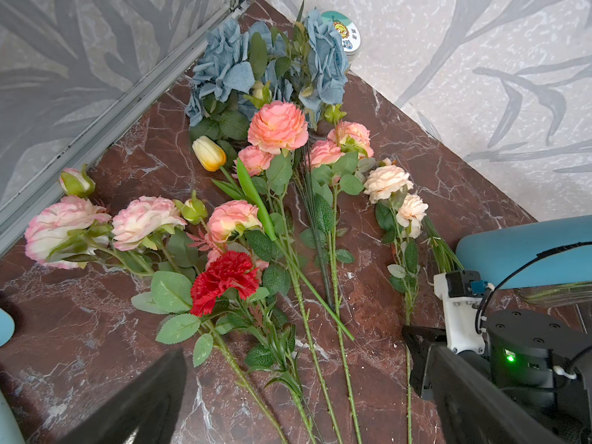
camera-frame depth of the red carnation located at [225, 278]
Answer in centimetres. 24.2 centimetres
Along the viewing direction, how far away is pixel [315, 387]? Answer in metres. 0.334 metres
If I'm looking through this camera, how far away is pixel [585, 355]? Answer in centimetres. 16.9 centimetres
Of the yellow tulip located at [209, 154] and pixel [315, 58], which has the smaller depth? pixel [315, 58]
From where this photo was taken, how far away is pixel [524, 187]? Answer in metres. 0.558 metres
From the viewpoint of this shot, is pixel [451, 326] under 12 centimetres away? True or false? false
